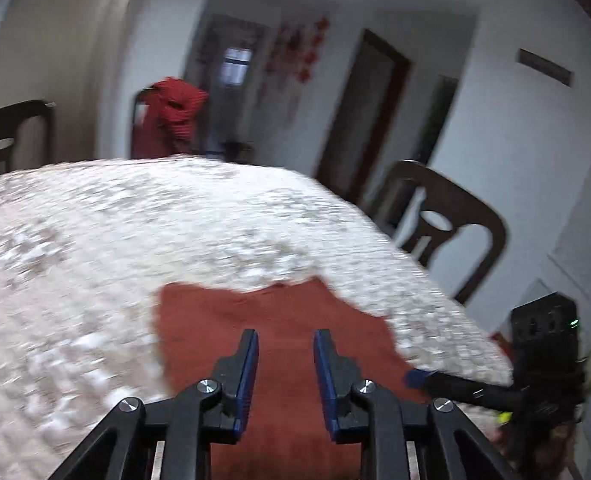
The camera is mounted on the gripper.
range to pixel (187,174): 53.3 cm
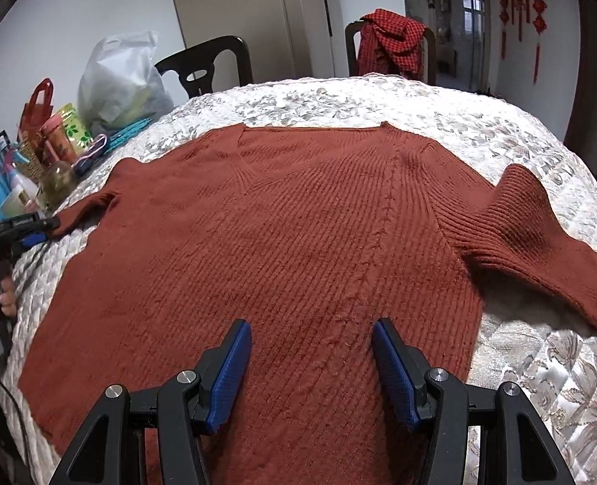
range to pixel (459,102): 35.3 cm
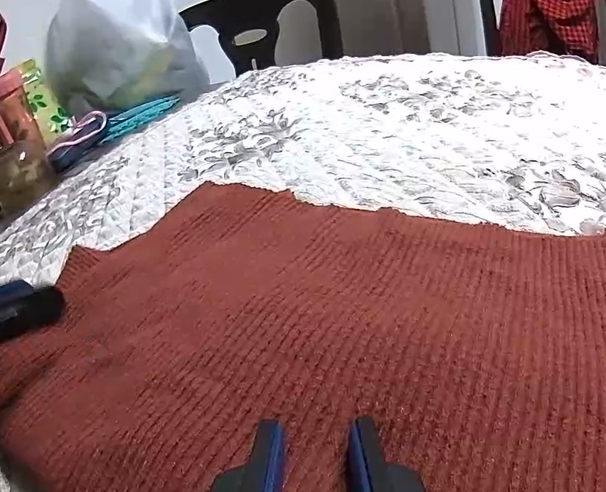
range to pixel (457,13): 129.0 cm
